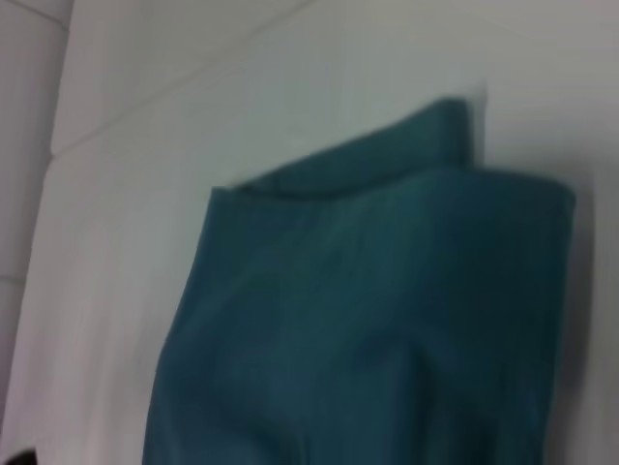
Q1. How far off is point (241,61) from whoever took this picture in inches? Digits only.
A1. 19.4

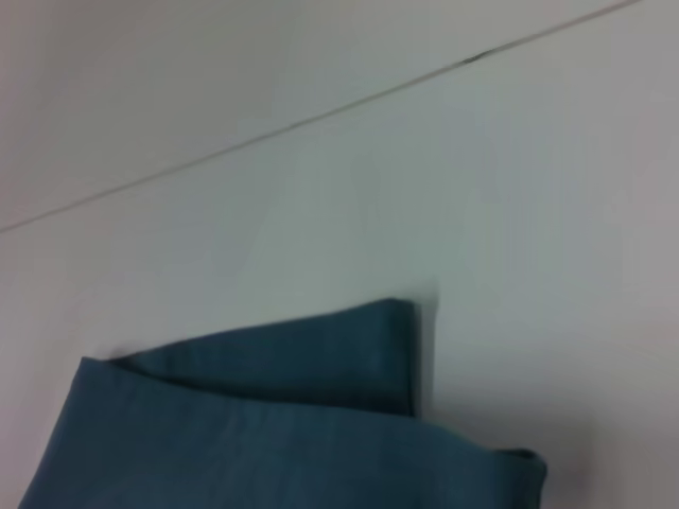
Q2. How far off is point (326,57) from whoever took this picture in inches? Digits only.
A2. 15.4

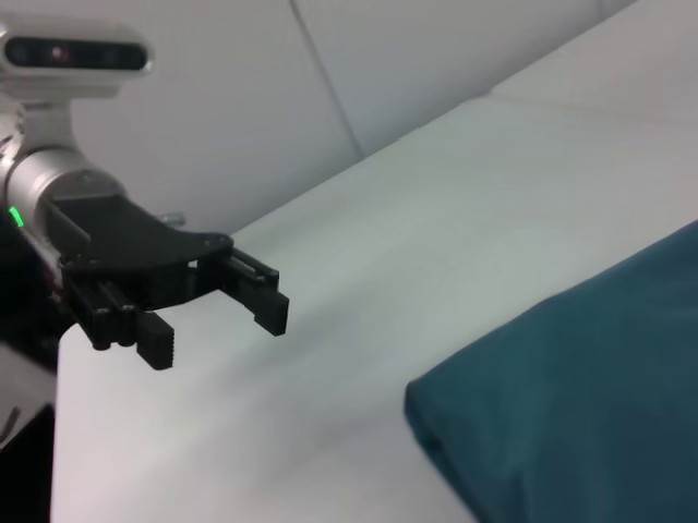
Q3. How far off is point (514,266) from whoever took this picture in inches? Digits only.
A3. 19.3

